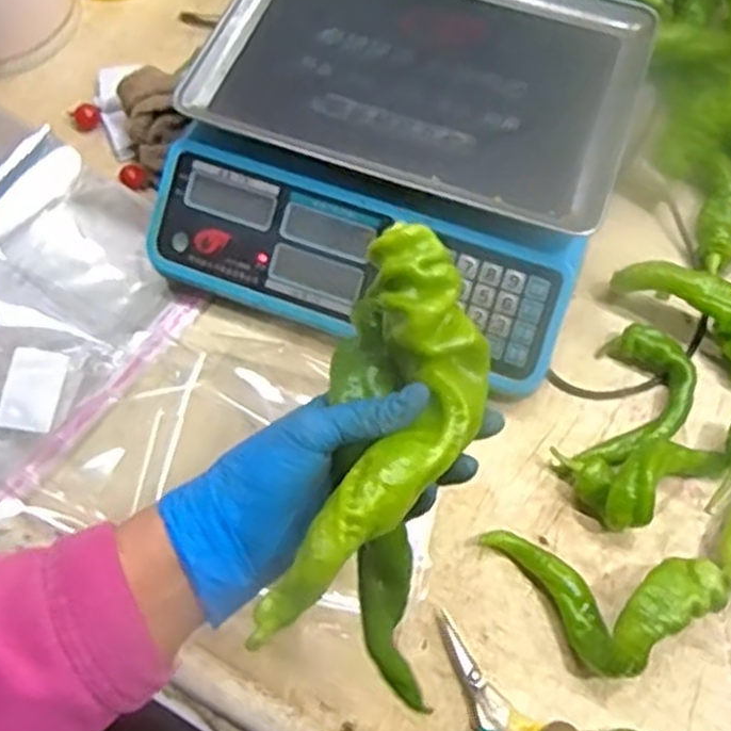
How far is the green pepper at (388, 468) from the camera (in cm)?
38.7
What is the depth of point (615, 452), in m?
0.58
